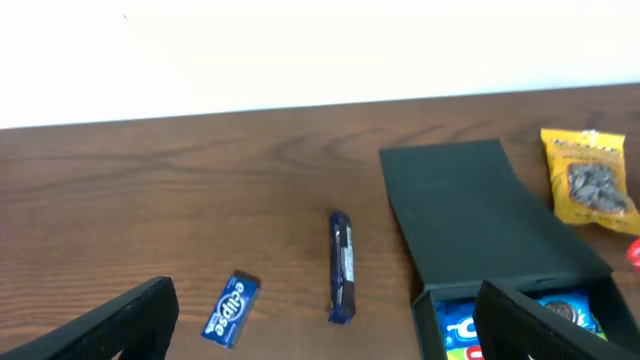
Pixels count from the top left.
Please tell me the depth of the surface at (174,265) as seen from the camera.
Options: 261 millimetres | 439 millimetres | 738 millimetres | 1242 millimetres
439 millimetres
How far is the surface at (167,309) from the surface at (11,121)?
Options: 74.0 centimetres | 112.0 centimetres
74.0 centimetres
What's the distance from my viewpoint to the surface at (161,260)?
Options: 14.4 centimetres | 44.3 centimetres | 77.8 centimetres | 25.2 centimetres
44.3 centimetres
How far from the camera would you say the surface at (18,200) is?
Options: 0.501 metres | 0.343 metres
0.501 metres
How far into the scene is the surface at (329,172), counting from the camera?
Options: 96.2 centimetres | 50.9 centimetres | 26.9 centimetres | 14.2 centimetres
50.9 centimetres
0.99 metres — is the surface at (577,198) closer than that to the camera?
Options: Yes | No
Yes
